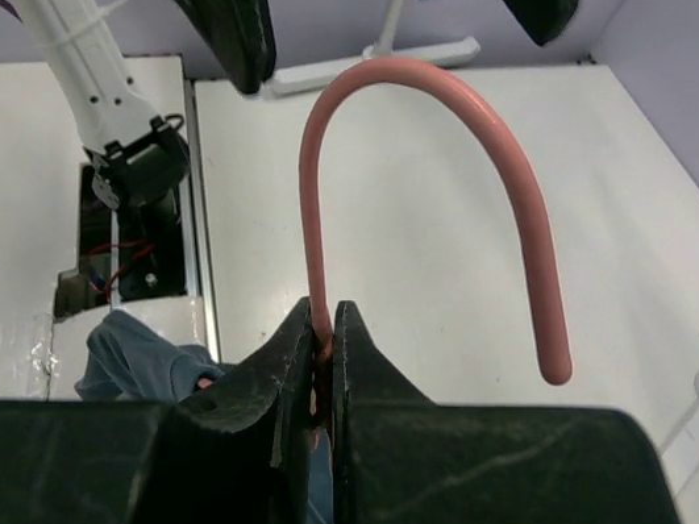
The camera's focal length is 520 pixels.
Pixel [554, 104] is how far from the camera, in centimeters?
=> ~80.9 cm
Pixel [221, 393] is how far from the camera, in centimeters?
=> ~8.1 cm
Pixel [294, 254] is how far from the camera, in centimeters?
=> ~60.4 cm
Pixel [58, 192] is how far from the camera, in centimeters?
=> ~61.1 cm
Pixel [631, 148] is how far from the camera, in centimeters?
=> ~77.5 cm
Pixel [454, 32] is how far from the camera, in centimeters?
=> ~84.9 cm
